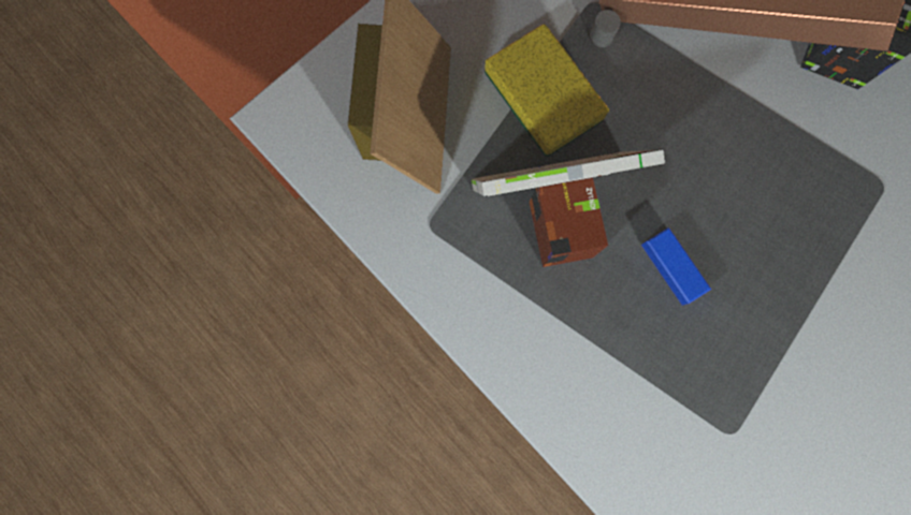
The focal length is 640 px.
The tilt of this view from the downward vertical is 10°.
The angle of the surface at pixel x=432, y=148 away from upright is 25°.
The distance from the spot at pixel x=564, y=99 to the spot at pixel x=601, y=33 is 75 mm.
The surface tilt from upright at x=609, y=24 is 90°.
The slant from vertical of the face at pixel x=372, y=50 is 90°.
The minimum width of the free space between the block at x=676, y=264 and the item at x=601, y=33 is 188 mm.
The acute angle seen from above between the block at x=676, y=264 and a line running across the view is 58°.
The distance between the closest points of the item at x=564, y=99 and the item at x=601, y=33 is 36 mm.
